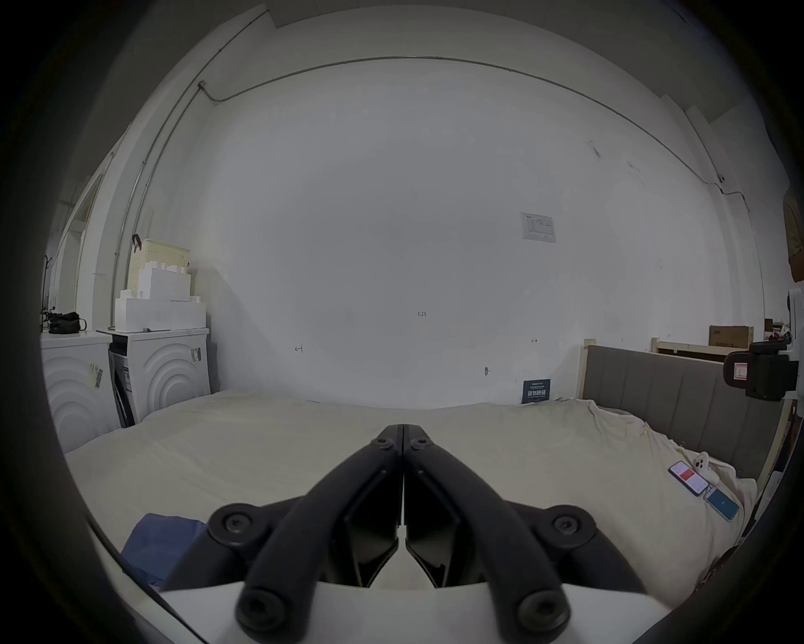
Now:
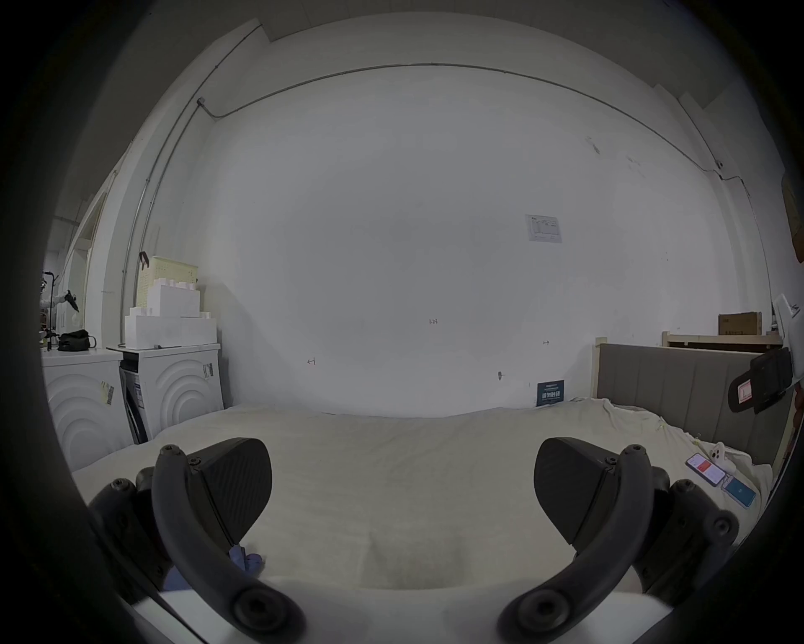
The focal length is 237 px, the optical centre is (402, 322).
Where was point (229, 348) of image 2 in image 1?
[218, 332]
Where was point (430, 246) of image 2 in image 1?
[423, 239]
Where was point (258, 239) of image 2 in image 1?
[252, 224]
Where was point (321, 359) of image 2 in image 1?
[309, 347]
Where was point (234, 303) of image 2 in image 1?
[225, 288]
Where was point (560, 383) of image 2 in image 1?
[547, 381]
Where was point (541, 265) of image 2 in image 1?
[533, 264]
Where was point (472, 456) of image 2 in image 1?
[455, 450]
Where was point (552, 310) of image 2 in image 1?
[542, 309]
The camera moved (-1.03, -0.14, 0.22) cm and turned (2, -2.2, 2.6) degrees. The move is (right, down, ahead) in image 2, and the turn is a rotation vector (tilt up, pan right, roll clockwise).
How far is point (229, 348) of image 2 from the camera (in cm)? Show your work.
Match in image 1: (218, 332)
Lens distortion: too large to triangulate
Depth ≈ 124.6 cm
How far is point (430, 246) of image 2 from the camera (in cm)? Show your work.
Match in image 1: (423, 239)
Lens distortion: small
Without the rotation = (423, 239) rotated by (-2, 2.2, -2.6) degrees = (428, 247)
Parallax in x = 428 − 430 = -2 px, too small to triangulate
Depth ≈ 117.5 cm
